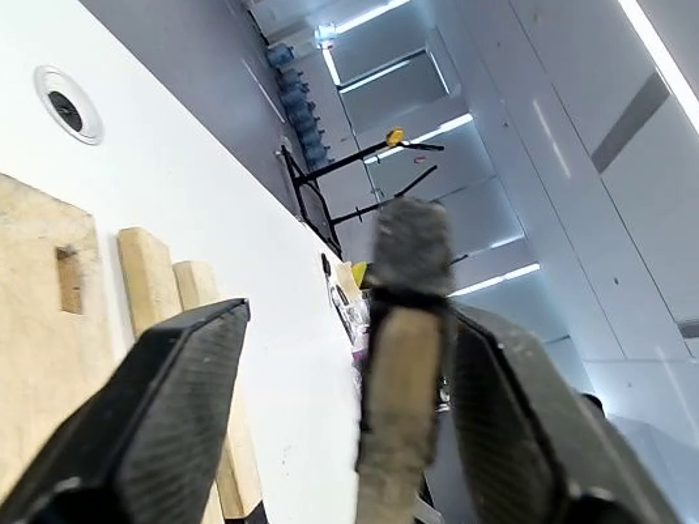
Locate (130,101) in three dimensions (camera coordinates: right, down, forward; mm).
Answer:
(-205, -149, 387)

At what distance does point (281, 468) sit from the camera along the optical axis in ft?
1.33

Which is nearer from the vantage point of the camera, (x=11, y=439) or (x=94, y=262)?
(x=11, y=439)

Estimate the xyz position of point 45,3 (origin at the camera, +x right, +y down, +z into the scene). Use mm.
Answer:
(-234, -198, 318)

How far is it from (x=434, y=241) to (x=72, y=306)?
0.680ft

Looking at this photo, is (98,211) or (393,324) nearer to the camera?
(393,324)

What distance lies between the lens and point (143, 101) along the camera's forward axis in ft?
1.35

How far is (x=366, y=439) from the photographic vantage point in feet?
0.26

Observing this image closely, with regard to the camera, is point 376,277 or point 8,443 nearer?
point 376,277

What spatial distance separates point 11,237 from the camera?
7.48 inches

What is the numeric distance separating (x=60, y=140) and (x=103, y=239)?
72mm

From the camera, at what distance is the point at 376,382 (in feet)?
0.25

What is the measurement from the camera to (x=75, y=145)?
0.29 m

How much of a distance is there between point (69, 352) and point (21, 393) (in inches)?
1.27

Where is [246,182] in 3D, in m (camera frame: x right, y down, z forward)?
(-0.160, -0.122, 0.627)

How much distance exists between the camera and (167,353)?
6.6 cm

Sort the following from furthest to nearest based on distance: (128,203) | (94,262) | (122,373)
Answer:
(128,203) > (94,262) > (122,373)

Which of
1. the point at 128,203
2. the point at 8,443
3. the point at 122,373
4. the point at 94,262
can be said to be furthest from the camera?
the point at 128,203

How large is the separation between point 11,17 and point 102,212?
140mm

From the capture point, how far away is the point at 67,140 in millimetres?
289

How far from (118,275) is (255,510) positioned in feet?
0.68

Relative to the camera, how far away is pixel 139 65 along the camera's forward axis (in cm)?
42.8
